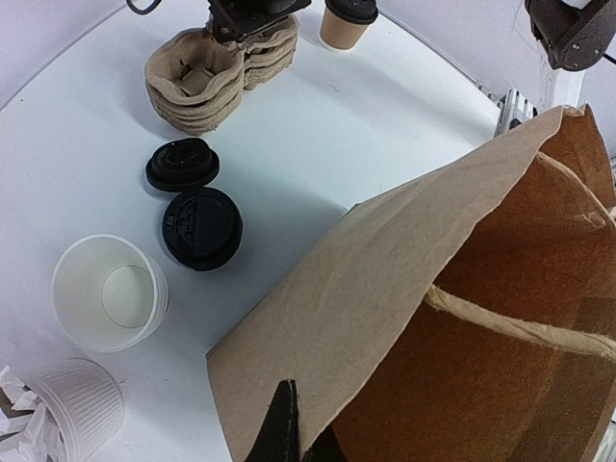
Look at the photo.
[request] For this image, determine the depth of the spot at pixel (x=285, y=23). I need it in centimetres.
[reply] Roughly 34.6 cm
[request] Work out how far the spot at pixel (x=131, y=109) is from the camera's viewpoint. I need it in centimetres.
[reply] Roughly 39.9 cm
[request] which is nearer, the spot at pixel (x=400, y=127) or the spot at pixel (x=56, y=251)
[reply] The spot at pixel (x=56, y=251)
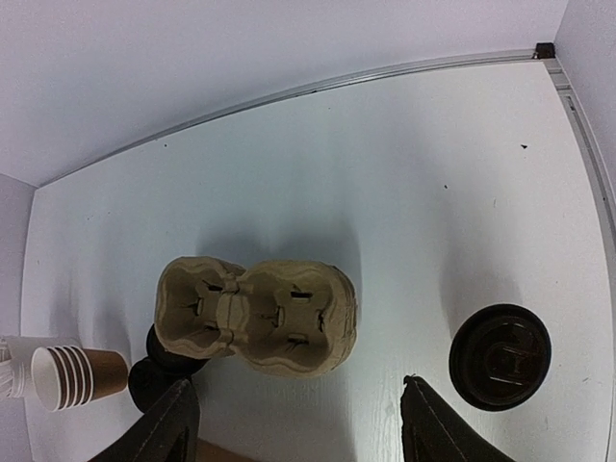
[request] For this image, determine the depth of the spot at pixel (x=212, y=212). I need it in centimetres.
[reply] Roughly 45.0 cm
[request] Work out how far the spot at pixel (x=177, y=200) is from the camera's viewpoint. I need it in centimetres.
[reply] Roughly 47.8 cm
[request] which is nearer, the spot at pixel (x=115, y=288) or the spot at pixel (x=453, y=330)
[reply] The spot at pixel (x=453, y=330)
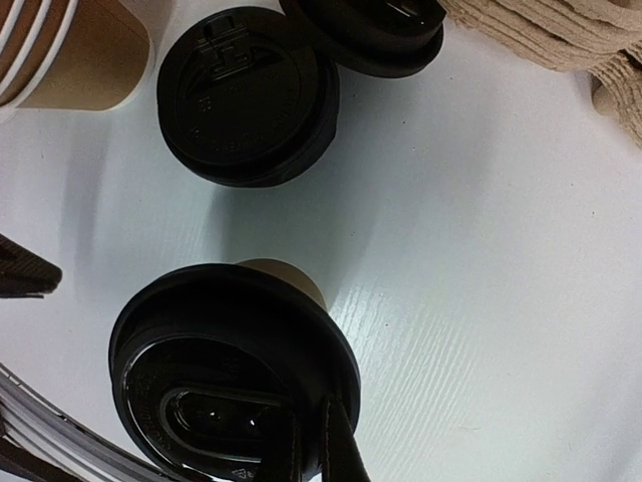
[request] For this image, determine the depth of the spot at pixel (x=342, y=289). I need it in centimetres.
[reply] Roughly 19.2 cm
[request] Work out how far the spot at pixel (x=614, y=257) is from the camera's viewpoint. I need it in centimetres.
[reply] Roughly 16.8 cm
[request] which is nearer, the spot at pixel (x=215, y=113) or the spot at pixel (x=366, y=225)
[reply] The spot at pixel (x=215, y=113)
